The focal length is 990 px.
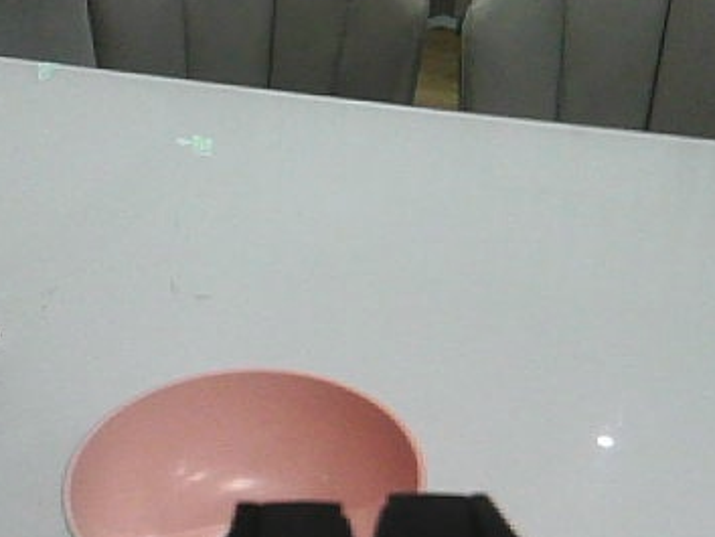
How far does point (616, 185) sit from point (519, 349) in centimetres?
27.3

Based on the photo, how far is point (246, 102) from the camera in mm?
943

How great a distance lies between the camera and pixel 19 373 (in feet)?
1.733

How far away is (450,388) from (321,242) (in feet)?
0.617

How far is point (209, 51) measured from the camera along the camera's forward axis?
4.775ft

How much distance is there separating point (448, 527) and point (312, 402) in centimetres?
33.5

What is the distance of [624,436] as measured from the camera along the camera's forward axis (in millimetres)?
504

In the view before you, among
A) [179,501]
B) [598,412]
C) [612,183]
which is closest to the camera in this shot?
[179,501]

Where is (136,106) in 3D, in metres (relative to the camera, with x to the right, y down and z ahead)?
(-0.203, -0.149, 0.919)

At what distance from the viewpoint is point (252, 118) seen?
90.4 centimetres

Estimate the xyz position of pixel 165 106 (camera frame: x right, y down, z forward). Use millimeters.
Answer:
(-177, -149, 922)

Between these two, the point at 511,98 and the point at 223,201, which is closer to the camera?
the point at 223,201

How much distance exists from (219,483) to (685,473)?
0.224 metres

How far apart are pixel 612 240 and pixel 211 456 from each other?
1.259ft

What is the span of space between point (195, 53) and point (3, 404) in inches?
40.37

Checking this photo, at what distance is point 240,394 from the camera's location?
43.6 centimetres

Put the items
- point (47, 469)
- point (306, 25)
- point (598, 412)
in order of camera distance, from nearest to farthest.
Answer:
point (47, 469) < point (598, 412) < point (306, 25)

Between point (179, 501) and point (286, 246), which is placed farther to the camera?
point (286, 246)

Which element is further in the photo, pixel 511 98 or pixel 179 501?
pixel 511 98

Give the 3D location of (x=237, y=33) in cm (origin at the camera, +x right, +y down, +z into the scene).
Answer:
(-17.2, -33.8, 145.0)

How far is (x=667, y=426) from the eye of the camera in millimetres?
512

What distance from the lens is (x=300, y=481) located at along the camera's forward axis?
0.432 metres

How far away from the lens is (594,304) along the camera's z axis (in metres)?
0.624
